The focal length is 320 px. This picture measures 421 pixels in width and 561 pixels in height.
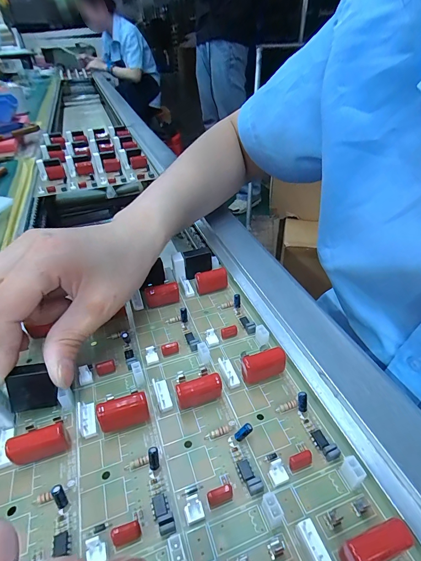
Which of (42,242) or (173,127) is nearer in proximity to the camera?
(42,242)

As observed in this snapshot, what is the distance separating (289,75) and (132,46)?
2.528 metres

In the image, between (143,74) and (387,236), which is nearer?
(387,236)

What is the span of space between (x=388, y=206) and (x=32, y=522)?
0.270 m

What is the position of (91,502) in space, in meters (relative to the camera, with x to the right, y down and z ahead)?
(-0.058, 0.108, 0.154)

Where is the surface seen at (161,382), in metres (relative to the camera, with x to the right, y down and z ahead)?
(-0.032, 0.065, 0.204)

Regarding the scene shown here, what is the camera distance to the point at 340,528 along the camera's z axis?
14.3cm

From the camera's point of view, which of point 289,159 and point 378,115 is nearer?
point 378,115

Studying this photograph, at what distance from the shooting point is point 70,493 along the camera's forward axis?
0.157 metres

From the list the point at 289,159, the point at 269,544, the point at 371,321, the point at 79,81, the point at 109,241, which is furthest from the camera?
the point at 79,81

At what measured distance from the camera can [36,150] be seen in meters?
0.629

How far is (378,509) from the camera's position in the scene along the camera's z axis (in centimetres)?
14.7

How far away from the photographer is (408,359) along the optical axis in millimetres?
214

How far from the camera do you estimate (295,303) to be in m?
0.244

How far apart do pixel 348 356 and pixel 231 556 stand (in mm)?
125

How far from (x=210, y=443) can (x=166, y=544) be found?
48 millimetres

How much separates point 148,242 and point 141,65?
8.548 ft

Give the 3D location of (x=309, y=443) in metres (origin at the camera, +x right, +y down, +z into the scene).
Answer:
(0.054, 0.088, 0.172)

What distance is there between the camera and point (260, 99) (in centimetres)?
29.8

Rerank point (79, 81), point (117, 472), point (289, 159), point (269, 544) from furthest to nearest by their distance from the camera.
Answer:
1. point (79, 81)
2. point (289, 159)
3. point (117, 472)
4. point (269, 544)

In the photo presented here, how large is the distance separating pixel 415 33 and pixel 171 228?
0.641ft

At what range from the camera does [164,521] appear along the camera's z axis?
0.466ft

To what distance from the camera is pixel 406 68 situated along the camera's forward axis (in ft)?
0.638
